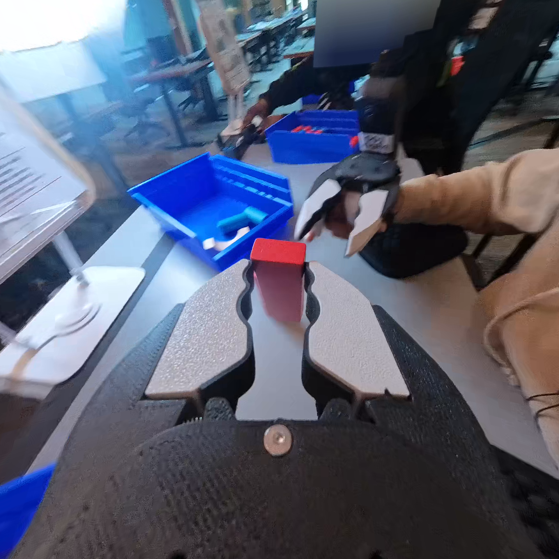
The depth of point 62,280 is 154.1 centimetres.
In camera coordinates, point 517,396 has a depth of 26.3 centimetres.
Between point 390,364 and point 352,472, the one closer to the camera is point 352,472.
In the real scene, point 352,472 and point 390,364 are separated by 3.4 centimetres, point to point.
